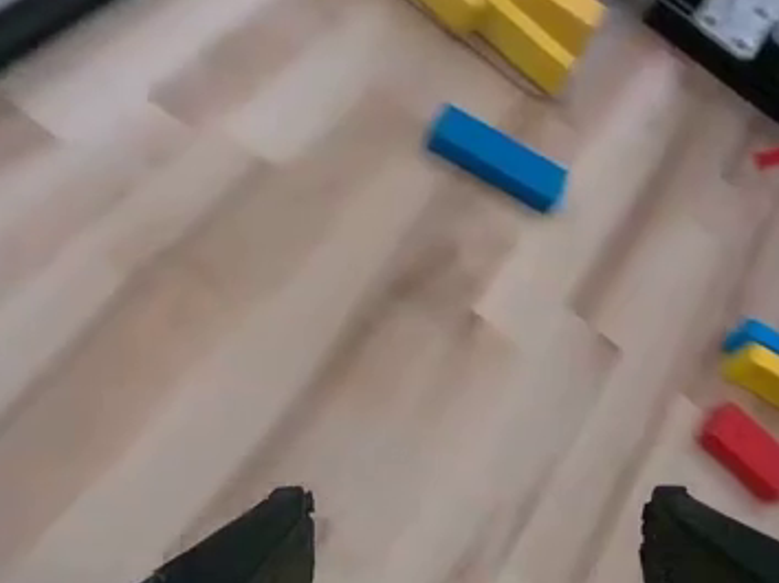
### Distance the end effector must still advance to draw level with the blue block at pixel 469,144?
363 mm.

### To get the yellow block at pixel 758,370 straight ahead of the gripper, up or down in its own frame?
Down.

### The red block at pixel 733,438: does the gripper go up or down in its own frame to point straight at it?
Down.

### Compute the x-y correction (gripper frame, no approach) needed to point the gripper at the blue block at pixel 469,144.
22 mm right / 49 mm up.

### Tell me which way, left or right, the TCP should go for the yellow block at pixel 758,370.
Right.

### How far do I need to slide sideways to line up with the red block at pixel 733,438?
174 mm right.

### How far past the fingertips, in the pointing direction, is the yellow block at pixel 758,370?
315 mm.

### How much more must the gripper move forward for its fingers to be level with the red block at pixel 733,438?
284 mm.

